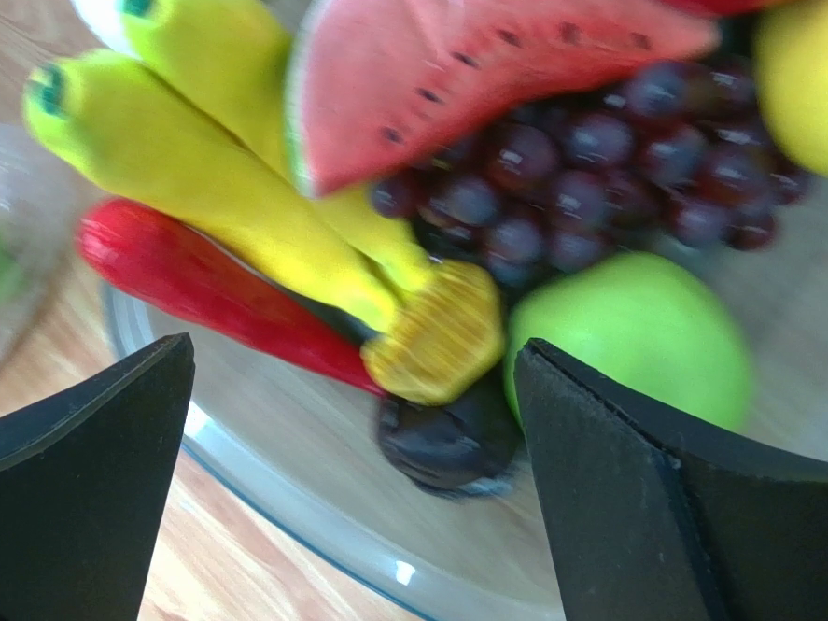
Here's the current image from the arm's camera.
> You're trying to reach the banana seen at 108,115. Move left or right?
Left.
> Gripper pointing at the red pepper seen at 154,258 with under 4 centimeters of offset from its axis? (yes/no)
No.
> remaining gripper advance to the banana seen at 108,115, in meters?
0.05 meters.
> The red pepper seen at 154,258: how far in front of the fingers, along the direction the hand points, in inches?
2 inches.
